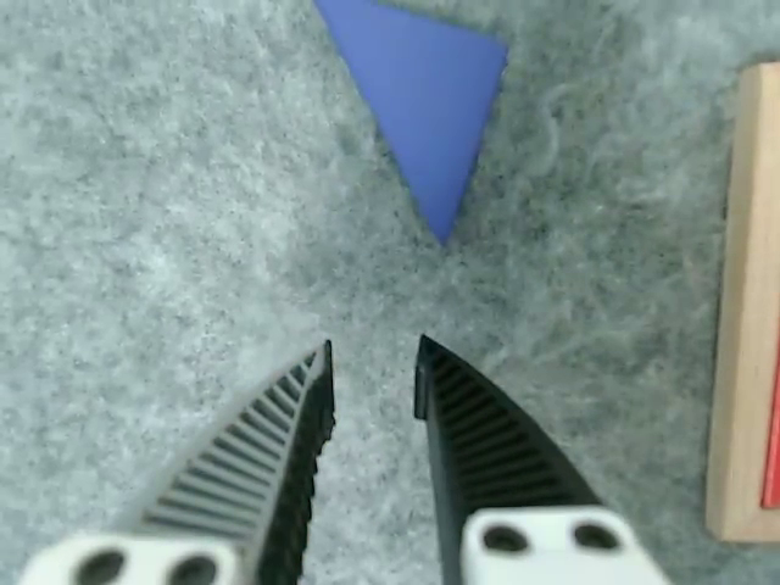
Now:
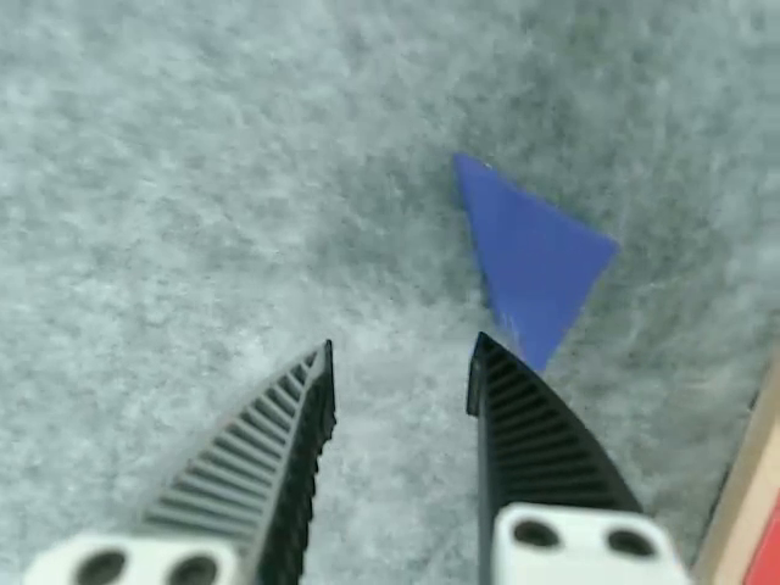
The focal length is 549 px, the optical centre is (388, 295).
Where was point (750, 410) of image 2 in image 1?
[722, 220]
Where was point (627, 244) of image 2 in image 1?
[529, 56]
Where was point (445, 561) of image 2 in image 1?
[416, 462]
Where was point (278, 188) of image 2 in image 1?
[145, 69]
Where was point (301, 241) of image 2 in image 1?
[180, 122]
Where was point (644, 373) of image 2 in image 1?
[584, 197]
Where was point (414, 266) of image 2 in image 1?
[303, 125]
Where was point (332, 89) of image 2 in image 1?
out of view
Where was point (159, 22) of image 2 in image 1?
out of view
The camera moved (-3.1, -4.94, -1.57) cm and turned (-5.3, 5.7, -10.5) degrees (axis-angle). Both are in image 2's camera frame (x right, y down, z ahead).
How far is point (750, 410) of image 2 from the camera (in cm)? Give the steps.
In image 1: (722, 220)
Lens distortion: small
Corrected for the turn = (722, 220) rotated by (5.3, -5.7, 10.5) degrees = (667, 228)
Parallax in y = 228 - 410 = -182 px
Pixels from centre = 228 - 295 = -67 px
Depth = (focal length * move down - pixels from centre * move ahead) / parallax = (549 * (-4.94) - (-67) * (-1.57)) / (-182) = (-2712.06 - 105.19) / (-182) = -2817.25 / (-182) = 15.5 cm
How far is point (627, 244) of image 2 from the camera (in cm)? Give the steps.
In image 1: (529, 56)
Lens distortion: small
Corrected for the turn = (529, 56) rotated by (5.3, -5.7, 10.5) degrees = (523, 26)
Parallax in y = 26 - 244 = -218 px
Pixels from centre = 26 - 295 = -269 px
Depth = (focal length * move down - pixels from centre * move ahead) / parallax = (549 * (-4.94) - (-269) * (-1.57)) / (-218) = (-2712.06 - 422.33) / (-218) = -3134.39 / (-218) = 14.4 cm
